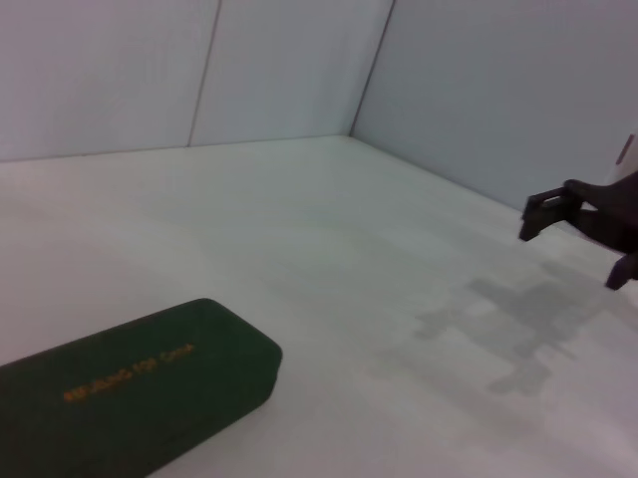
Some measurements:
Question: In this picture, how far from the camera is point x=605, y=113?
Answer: 81.5 centimetres.

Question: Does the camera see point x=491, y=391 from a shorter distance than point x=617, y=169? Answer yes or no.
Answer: Yes.

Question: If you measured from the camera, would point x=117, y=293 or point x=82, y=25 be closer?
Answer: Point x=117, y=293.

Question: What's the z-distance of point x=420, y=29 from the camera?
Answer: 91.8 centimetres.

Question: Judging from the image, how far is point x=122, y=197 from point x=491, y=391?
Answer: 33.9 centimetres.

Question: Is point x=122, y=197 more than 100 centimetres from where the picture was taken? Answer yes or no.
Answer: No.

